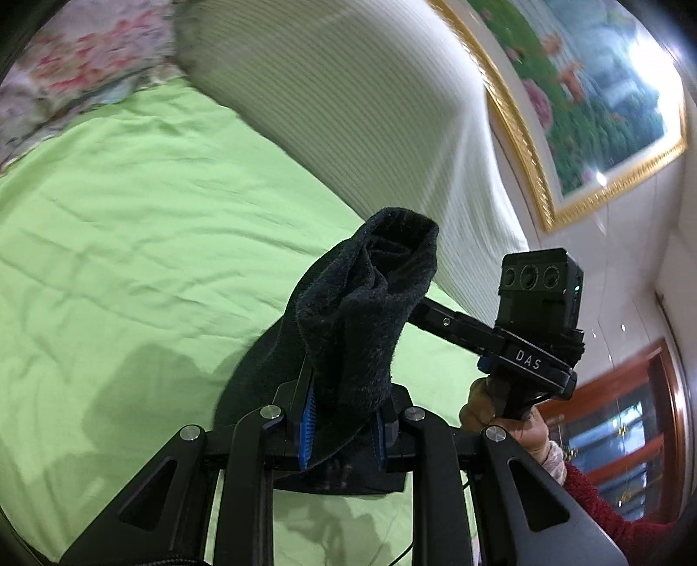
Seen from the camera, the surface at (x=424, y=170) lies at a depth of 473 millimeters.
Taking the surface at (x=545, y=359) as the reference, the wrinkled lime-green bedsheet located at (x=143, y=244) is farther away by 88 millimeters.
The distance between the lens and the surface at (x=416, y=83) is 333 millimeters.
Comparing how far the surface at (x=433, y=131) and the surface at (x=326, y=375) are from the camera, the nearer is the surface at (x=326, y=375).
